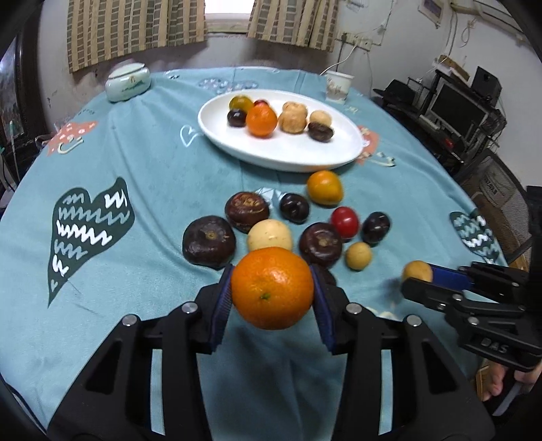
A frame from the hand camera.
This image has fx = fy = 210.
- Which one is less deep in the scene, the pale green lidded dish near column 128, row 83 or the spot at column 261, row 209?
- the spot at column 261, row 209
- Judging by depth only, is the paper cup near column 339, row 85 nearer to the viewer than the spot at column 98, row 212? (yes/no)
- no
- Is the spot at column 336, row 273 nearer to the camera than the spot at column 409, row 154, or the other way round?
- the spot at column 336, row 273
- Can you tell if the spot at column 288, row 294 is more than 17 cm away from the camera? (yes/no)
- no
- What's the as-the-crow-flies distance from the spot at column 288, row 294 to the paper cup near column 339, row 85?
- ~51.3 cm
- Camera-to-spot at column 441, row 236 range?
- ~21.8 cm
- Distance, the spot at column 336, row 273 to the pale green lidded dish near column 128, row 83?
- ~59.1 cm
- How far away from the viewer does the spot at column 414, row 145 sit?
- ~36.8 cm
